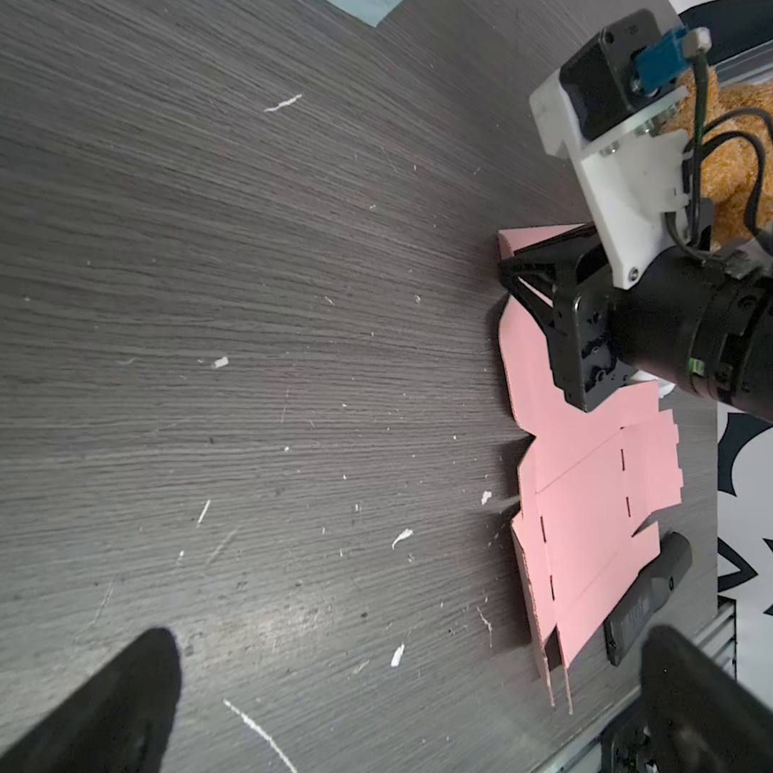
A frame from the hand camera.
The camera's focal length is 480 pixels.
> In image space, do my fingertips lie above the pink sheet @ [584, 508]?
no
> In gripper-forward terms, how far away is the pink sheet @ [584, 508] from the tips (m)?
0.258m
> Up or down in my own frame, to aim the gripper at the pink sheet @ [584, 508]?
down
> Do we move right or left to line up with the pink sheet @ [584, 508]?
right
